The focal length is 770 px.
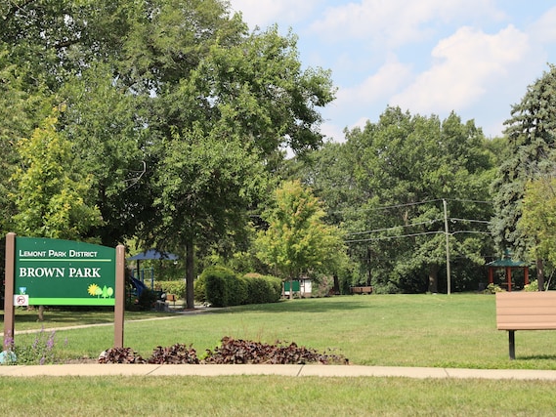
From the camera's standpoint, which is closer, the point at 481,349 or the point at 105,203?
the point at 481,349

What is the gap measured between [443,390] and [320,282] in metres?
69.7

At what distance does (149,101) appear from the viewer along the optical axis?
31071 millimetres

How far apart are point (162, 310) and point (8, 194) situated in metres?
12.1

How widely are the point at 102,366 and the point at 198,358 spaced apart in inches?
53.2

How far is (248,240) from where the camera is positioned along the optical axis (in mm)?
57053

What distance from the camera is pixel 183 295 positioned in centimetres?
4894

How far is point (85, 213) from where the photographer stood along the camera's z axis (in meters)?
23.8

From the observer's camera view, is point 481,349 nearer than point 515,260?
Yes

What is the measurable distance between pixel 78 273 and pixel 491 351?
679 cm

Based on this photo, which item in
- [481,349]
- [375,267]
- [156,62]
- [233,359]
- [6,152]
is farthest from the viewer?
[375,267]

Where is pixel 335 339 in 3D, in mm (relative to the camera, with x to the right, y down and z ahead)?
(1151, 2614, 15333)

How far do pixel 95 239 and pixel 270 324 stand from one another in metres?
8.65

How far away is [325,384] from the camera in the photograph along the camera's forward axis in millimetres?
8573

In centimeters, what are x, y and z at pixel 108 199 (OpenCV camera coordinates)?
(-675, -35, 3064)

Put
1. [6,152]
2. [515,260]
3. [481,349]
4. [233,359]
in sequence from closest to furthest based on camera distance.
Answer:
[233,359]
[481,349]
[6,152]
[515,260]

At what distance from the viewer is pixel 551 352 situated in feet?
40.9

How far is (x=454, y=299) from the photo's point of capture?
45.4m

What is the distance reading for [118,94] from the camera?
29.4 meters

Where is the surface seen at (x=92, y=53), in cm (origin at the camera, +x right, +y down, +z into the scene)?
(-805, -674, 3325)

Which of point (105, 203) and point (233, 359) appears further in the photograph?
point (105, 203)

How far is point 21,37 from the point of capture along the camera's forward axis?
32.5 metres

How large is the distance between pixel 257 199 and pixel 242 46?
6.66 metres
